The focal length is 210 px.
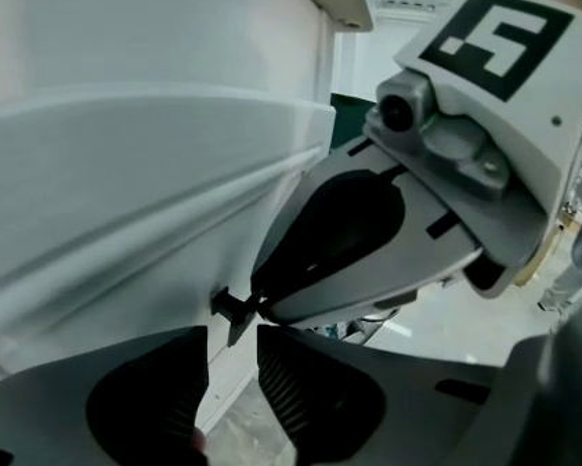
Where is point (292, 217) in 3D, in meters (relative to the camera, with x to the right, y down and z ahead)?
(0.001, -0.008, 0.111)

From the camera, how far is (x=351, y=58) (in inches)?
80.56

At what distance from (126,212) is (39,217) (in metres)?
0.033

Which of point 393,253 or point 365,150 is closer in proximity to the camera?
point 393,253

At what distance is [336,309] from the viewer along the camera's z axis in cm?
8.2

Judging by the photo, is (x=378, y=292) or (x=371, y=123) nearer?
(x=378, y=292)

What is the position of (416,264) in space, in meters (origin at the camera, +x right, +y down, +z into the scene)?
(0.045, 0.011, 0.072)

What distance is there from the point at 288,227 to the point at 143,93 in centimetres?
8.9

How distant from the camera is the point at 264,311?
0.101m

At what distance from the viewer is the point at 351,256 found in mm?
85

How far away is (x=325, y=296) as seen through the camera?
3.36 inches

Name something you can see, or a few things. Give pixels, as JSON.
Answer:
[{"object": "white drawer", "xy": [71, 199]}]

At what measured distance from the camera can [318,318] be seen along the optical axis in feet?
0.294

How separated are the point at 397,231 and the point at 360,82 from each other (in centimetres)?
283.1

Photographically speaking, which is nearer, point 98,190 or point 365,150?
point 98,190

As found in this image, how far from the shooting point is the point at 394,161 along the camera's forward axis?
9.3cm

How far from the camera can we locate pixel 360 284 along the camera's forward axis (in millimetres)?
80
